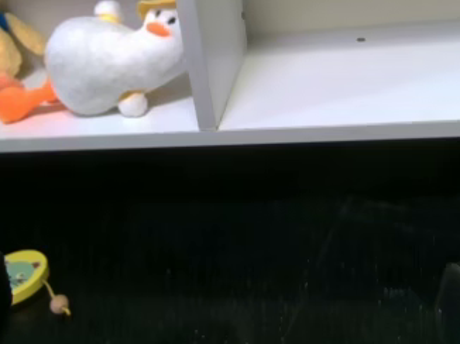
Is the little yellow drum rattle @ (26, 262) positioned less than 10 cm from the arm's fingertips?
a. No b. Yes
a. No
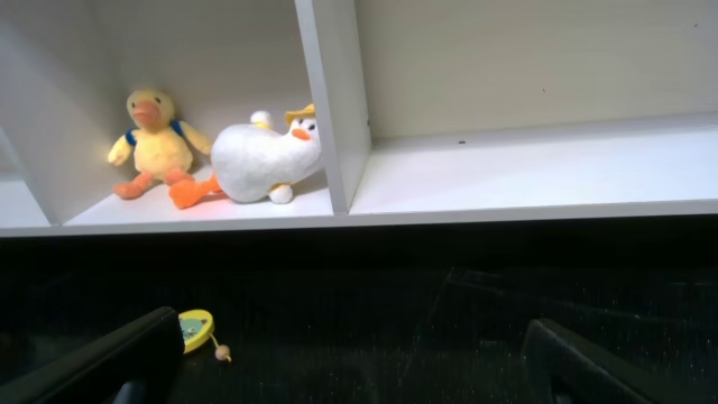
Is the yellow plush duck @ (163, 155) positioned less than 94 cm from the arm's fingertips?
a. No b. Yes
b. Yes
